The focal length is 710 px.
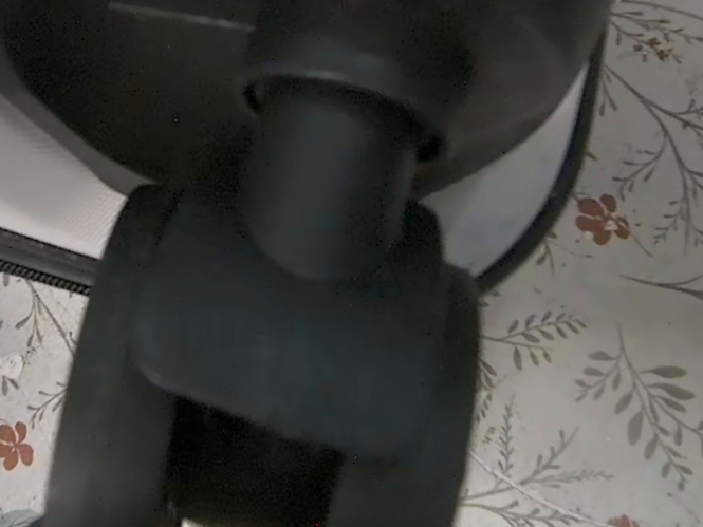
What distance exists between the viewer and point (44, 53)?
0.072 metres

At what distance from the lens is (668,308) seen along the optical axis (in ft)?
0.958

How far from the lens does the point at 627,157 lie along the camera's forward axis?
297mm

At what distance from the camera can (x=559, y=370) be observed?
0.290 meters

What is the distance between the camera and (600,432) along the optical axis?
0.289 m

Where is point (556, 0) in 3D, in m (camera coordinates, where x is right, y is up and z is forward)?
(0.016, 0.021, 0.061)

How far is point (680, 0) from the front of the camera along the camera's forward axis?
30.2 cm

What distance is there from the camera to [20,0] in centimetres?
6.6

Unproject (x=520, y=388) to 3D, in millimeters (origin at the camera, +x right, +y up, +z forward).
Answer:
(59, -41, 290)

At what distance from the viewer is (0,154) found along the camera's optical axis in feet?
0.323

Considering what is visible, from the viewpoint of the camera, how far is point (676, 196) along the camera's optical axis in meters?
0.295
